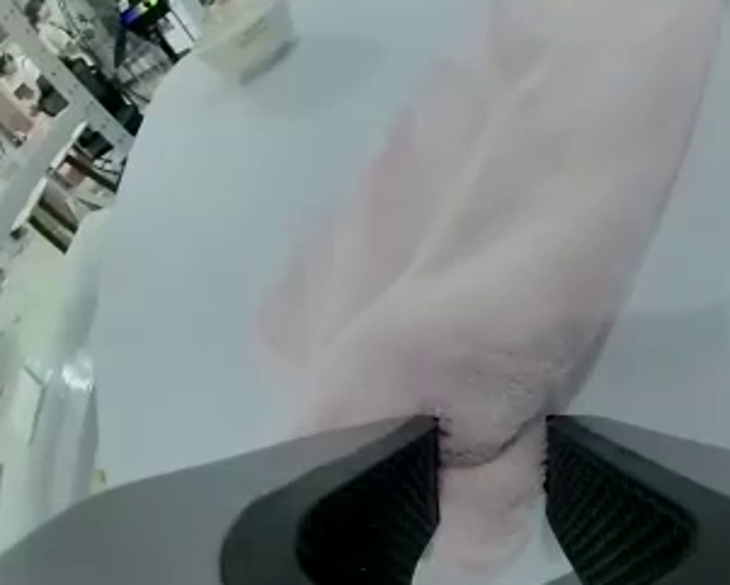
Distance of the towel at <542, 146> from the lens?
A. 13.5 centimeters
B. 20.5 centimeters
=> A.
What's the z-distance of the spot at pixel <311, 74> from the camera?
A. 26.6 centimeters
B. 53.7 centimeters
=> A.
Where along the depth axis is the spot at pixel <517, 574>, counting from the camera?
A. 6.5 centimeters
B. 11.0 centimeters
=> B.
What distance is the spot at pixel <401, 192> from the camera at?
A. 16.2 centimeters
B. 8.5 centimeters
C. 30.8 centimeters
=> A.
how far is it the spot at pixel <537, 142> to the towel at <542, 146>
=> 0.4 centimeters
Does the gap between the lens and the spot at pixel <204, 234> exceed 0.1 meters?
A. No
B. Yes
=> B.
